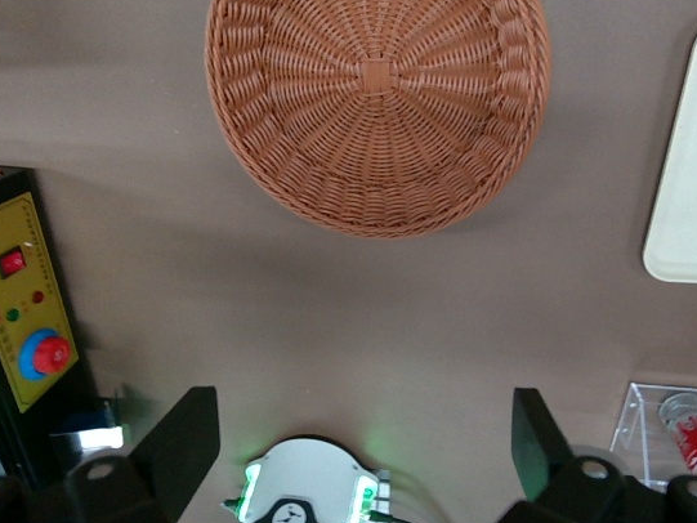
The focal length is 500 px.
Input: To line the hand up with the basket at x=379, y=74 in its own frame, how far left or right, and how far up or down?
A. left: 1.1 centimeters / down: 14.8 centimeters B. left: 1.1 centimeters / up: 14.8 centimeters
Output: B
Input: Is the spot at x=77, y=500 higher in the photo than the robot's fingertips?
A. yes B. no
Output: B
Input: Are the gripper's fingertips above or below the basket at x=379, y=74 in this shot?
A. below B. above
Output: A
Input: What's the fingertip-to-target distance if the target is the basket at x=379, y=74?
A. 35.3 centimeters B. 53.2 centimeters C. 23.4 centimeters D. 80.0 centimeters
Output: A
